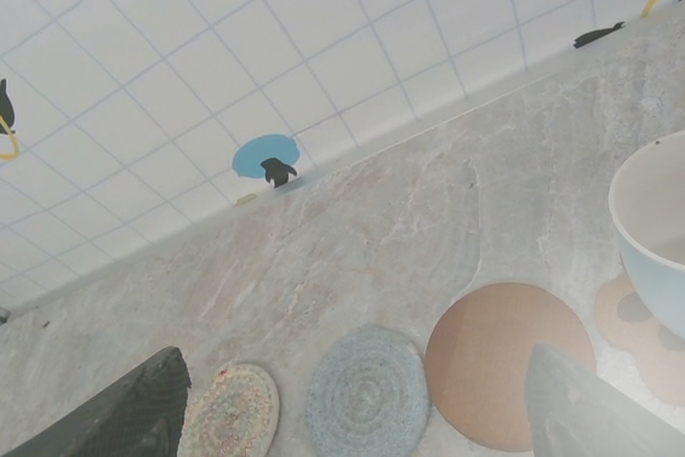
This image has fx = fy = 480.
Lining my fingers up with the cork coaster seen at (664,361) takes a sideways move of 7.0 inches to the right.
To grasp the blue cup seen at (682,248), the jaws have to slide right.
